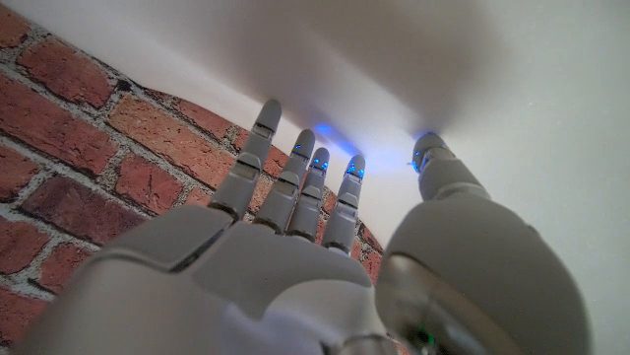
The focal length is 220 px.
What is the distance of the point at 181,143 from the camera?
33.8cm

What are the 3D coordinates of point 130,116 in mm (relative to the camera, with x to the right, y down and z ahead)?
(-274, -92, 318)

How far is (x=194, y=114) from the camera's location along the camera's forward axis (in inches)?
13.54

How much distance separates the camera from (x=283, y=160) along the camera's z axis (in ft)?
1.27

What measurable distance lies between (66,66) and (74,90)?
29 millimetres

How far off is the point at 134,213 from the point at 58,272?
0.345ft

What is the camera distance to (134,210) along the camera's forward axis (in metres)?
0.32

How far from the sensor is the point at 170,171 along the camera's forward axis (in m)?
0.33

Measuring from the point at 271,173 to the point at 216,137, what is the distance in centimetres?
10.2

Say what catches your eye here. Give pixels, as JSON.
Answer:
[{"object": "foam", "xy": [444, 80]}]

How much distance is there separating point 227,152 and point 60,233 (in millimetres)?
230

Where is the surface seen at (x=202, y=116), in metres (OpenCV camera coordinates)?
(-0.186, -0.100, 0.348)

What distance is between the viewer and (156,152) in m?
0.33

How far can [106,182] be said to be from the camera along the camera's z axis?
0.31 meters

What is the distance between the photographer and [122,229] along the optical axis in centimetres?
31.1
